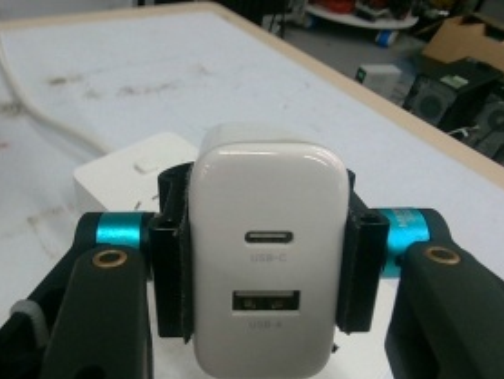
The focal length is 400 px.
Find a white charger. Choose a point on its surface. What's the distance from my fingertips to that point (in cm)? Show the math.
Where the fingertips would meet: pixel (251, 240), depth: about 11.2 cm
White charger: pixel (267, 180), depth: about 8.5 cm
Forward = object depth - fingertip depth = 8.5 - 11.2 = -2.7 cm
Right of the fingertips: about 0.1 cm
Down from the fingertips: about -1.4 cm
Total distance = sqrt(forward^2 + right^2 + down^2) = sqrt((-2.7)^2 + 0.1^2 + (-1.4)^2) = 3.0 cm
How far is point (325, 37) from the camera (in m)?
2.50
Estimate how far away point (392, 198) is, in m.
0.33
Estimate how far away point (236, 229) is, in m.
0.09
